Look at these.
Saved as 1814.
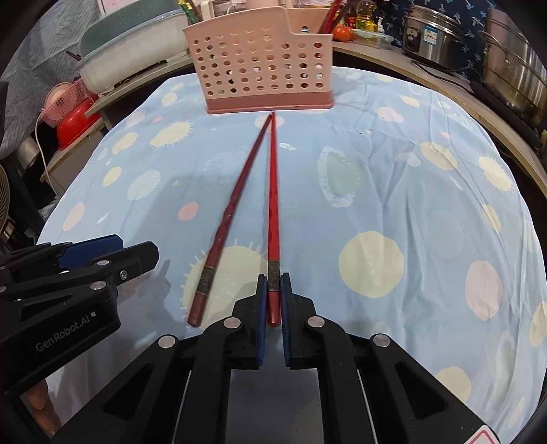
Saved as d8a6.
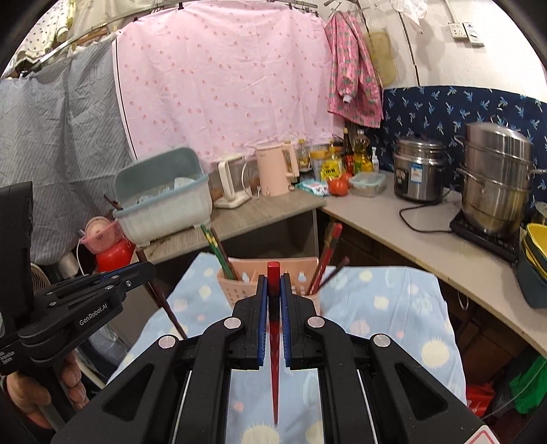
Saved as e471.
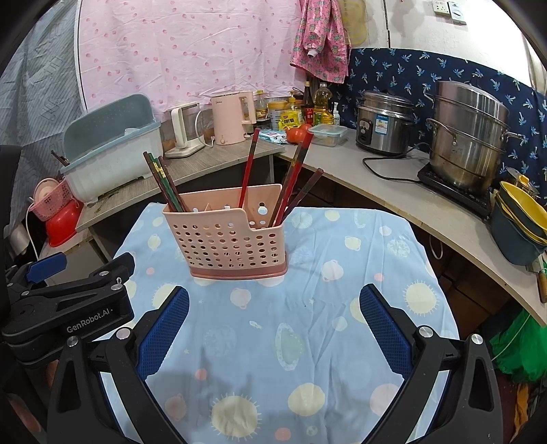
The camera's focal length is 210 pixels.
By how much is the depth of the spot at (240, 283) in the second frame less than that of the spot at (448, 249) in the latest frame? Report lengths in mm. 85 mm
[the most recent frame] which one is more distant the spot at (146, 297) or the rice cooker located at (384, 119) the rice cooker located at (384, 119)
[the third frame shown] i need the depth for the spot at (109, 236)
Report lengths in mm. approx. 613 mm
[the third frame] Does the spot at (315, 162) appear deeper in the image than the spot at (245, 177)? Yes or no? yes
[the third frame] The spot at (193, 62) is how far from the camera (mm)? approx. 676 mm
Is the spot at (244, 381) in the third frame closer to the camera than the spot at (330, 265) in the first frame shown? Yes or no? no
